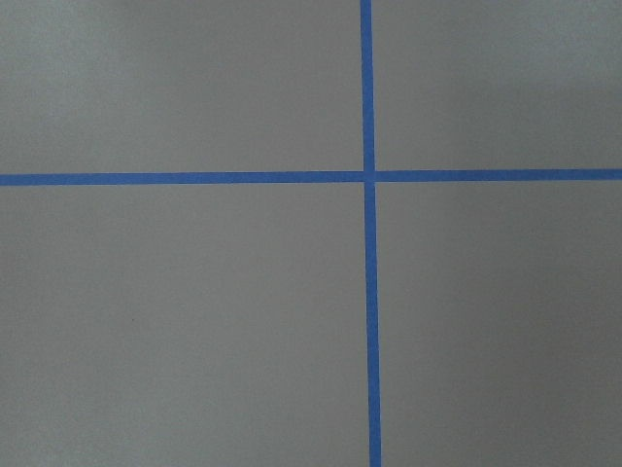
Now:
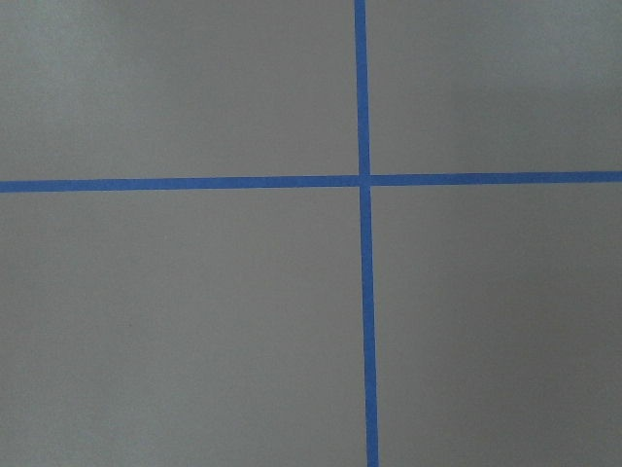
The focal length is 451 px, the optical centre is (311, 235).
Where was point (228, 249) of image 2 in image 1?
[232, 244]
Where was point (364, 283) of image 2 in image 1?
[368, 280]
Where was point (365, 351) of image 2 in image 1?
[369, 348]
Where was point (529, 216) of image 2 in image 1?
[534, 213]
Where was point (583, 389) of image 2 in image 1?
[587, 388]
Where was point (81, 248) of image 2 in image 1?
[83, 242]
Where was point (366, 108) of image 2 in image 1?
[372, 103]
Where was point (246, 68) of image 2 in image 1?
[251, 62]
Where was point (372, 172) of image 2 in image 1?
[377, 168]
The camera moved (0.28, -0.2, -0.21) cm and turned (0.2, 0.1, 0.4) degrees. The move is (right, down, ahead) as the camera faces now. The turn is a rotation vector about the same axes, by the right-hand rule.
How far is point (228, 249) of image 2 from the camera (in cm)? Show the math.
Same point in image 1: (232, 244)
Lens distortion: small
With the camera's turn undone = (232, 244) rotated by (-0.2, -0.1, -0.4) degrees = (231, 246)
Shift in x = 231 - 228 = 3 px, too small to triangulate
Depth by eye: about 39.5 cm
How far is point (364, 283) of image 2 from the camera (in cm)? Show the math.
Same point in image 1: (368, 280)
Lens distortion: small
With the camera's turn undone = (368, 280) rotated by (-0.2, -0.1, -0.4) degrees = (368, 281)
Shift in x = 368 - 364 = 4 px, too small to triangulate
Depth by eye: about 39.6 cm
